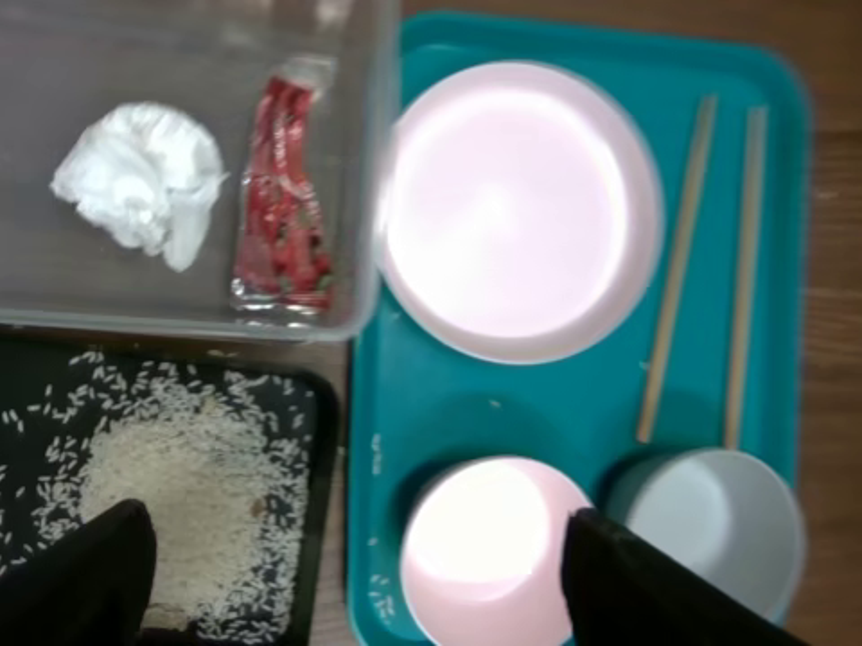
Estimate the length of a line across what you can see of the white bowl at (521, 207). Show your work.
Actual size ≈ 18.2 cm
Opposite edges: (490, 360), (554, 69)
Apparent size = √((554 - 490)² + (360 - 69)²) = 298 px
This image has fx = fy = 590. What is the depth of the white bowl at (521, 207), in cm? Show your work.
Depth = focal length · actual size / apparent size = 590 · 18.2 / 298 = 36.0 cm
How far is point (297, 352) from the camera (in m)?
0.357
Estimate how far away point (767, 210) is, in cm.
40.0
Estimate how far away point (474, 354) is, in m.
0.348
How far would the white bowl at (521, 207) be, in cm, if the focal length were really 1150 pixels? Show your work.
Depth = focal length · actual size / apparent size = 1150 · 18.2 / 298 = 70.2 cm
